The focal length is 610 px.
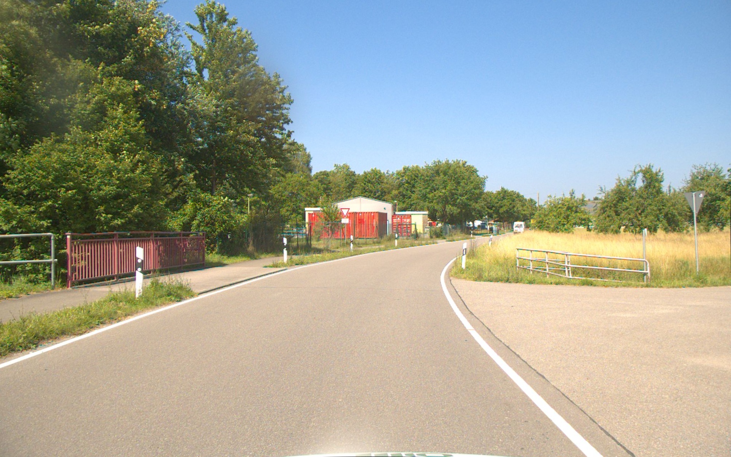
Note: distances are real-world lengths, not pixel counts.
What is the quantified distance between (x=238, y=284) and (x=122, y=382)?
34.1 ft

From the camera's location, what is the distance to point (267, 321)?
32.9 feet

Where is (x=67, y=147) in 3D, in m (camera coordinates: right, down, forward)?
(-8.43, -2.04, 17.03)

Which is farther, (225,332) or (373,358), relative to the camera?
(225,332)

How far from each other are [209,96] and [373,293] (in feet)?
63.7

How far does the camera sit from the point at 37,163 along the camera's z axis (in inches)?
640

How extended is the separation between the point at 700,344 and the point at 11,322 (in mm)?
9954

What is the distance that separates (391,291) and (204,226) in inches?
571

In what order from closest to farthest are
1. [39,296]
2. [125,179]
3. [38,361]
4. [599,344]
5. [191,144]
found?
[38,361] < [599,344] < [39,296] < [125,179] < [191,144]

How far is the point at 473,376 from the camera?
640 cm

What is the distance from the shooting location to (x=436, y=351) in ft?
25.5

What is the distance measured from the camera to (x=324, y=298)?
43.0 feet

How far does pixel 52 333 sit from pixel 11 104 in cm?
1258

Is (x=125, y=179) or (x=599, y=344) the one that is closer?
(x=599, y=344)

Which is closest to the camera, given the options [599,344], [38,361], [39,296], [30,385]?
[30,385]

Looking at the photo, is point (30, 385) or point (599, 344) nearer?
point (30, 385)

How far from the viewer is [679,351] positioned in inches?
310

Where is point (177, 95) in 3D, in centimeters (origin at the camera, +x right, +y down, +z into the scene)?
(-1028, -653, 3266)

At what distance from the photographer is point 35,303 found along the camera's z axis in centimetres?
1154

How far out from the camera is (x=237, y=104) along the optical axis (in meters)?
33.3

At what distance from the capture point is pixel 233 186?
35.1m

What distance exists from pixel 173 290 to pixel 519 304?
281 inches

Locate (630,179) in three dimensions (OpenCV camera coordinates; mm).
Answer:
(27903, -4610, 66251)
